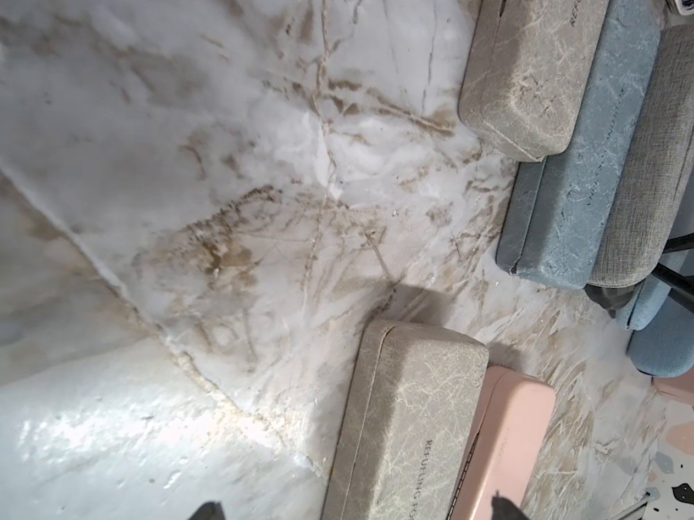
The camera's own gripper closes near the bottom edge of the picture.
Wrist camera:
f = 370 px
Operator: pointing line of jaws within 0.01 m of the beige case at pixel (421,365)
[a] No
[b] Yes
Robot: a
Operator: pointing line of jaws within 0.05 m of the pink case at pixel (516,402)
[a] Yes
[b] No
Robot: b
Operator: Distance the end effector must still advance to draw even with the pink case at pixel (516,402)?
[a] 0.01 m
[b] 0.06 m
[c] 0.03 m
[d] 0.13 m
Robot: d
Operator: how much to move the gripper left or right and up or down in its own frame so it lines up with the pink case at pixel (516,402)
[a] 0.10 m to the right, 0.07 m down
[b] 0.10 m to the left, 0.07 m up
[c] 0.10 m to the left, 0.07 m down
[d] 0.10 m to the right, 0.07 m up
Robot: a
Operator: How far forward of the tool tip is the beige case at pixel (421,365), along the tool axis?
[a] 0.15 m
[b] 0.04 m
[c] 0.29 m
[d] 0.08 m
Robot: d
